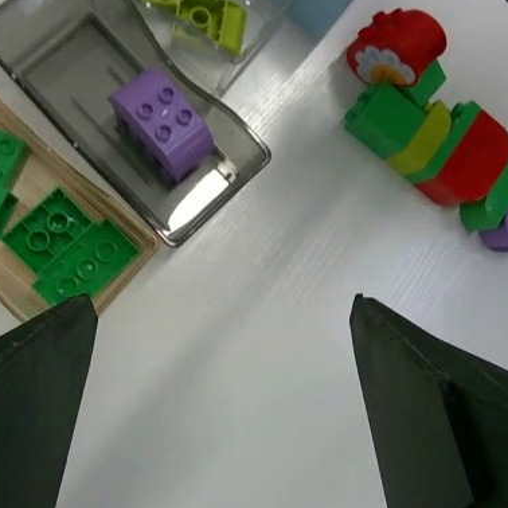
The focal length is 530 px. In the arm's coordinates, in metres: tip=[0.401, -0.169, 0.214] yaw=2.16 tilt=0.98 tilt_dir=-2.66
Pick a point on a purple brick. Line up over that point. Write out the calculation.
Purple brick: pixel (160, 118)
Going straight down, the gripper lands at: (186, 301)
Offset right in the picture ≈ -0.017 m
Offset up in the picture ≈ 0.105 m
Picture right, in the arm's axes = (cos(yaw), sin(yaw)) = (cos(2.16), sin(2.16)) = (-0.556, 0.831)
Picture up, in the arm's axes = (-sin(yaw), cos(yaw)) = (-0.831, -0.556)
Move = offset right * picture right + offset up * picture up = -0.017 * (-0.556, 0.831) + 0.105 * (-0.831, -0.556) = (-0.078, -0.073) m
New position = tip + move = (0.401, -0.169) + (-0.078, -0.073) = (0.323, -0.242) m
Distance to move = sqrt((-0.078)^2 + (-0.073)^2) = 0.107 m
Lined up to begin with (within 0.02 m)? 0.107 >= 0.02, so no
